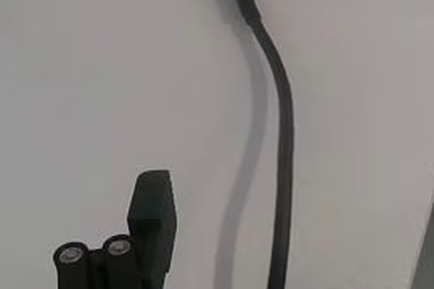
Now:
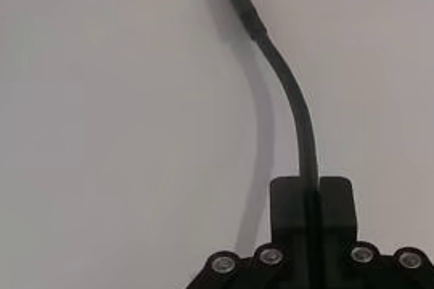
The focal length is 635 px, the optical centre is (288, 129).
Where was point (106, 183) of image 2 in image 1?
[90, 146]
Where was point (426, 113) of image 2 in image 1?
[379, 87]
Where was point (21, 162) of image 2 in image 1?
[12, 127]
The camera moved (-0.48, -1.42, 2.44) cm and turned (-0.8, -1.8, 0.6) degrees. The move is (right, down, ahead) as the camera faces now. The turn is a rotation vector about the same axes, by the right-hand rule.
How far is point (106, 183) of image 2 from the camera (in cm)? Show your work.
In image 1: (90, 146)
Lens distortion: small
Without the rotation = (90, 146) rotated by (0.8, 1.8, -0.6) degrees = (112, 139)
Shift in y = 139 - 183 = -44 px
Pixels from centre = 139 - 129 = 10 px
Depth = (focal length * move down - pixels from centre * move ahead) / shift = (635 * (-1.42) - 10 * 2.44) / (-44) = (-901.7 - 24.4) / (-44) = -926.1 / (-44) = 21.0 cm
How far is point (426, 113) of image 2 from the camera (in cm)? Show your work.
In image 1: (379, 87)
Lens distortion: small
Without the rotation = (379, 87) rotated by (0.8, 1.8, -0.6) degrees = (399, 77)
Shift in y = 77 - 113 = -36 px
Pixels from centre = 77 - 129 = -52 px
Depth = (focal length * move down - pixels from centre * move ahead) / shift = (635 * (-1.42) - (-52) * 2.44) / (-36) = (-901.7 - (-126.88)) / (-36) = -774.82 / (-36) = 21.5 cm
